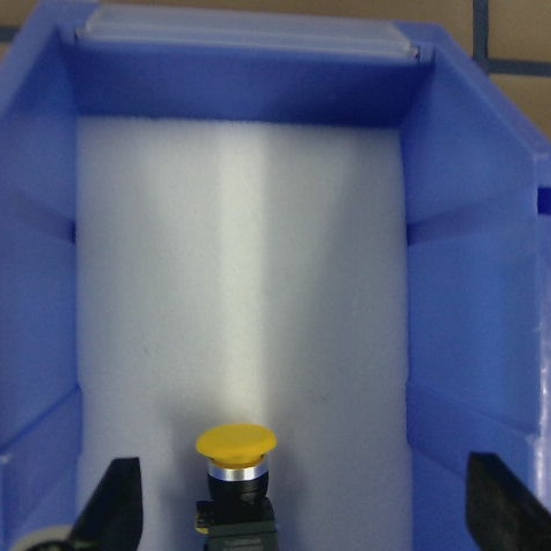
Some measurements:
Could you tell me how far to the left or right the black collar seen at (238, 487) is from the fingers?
0.9 inches to the left

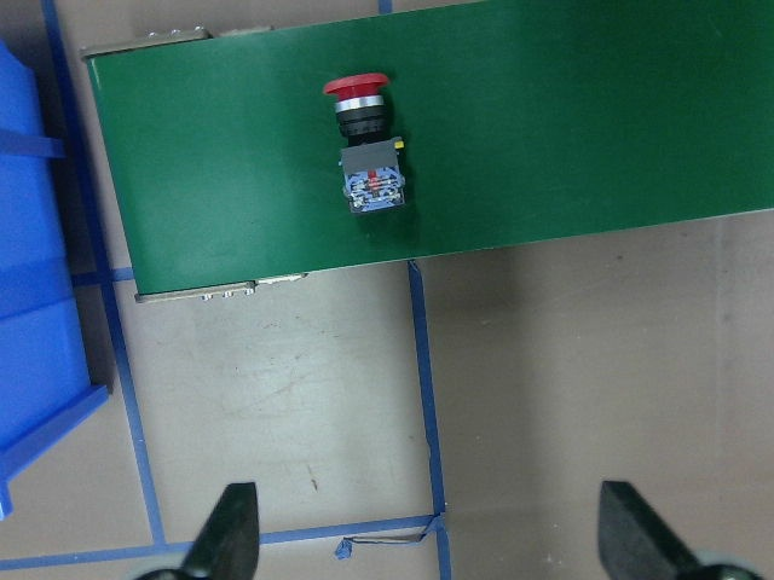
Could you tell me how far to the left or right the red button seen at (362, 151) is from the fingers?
1.1 inches to the left

